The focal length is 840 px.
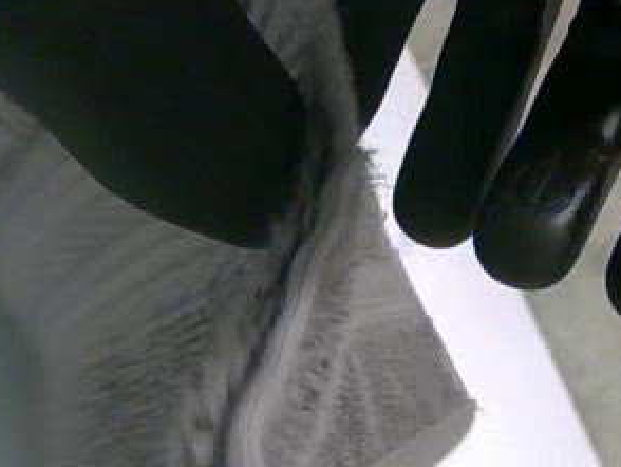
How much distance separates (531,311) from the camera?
65.5cm

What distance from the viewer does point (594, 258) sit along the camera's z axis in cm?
63.2

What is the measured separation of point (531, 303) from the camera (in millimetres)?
656

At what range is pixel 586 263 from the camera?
2.087 feet

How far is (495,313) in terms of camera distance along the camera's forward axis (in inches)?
23.79

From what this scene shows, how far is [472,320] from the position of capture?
565mm
